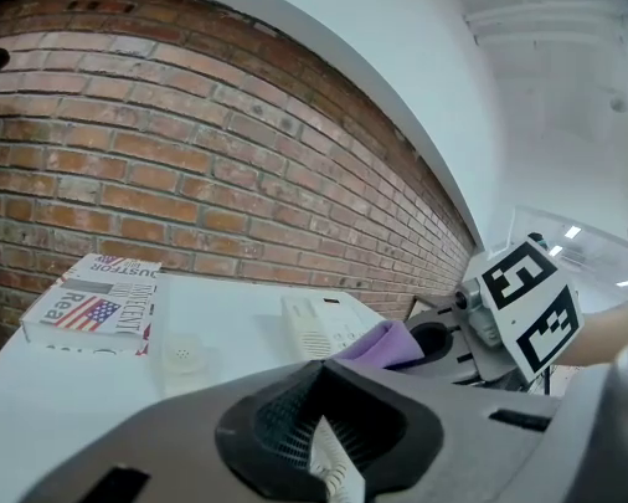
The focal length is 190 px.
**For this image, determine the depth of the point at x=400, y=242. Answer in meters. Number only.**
0.898

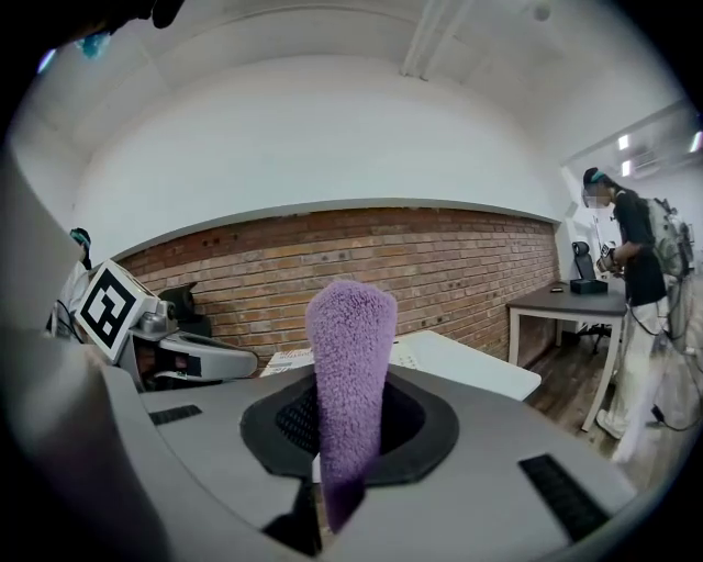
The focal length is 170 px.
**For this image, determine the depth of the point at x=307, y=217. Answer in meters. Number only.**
0.800

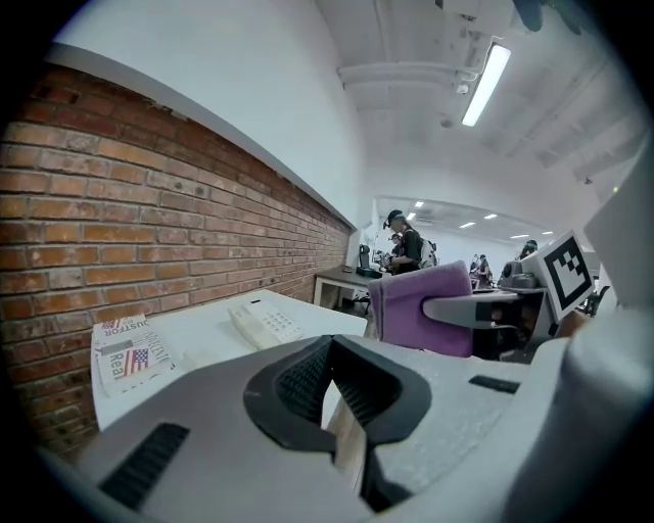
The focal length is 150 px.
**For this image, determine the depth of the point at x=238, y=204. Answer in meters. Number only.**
0.638

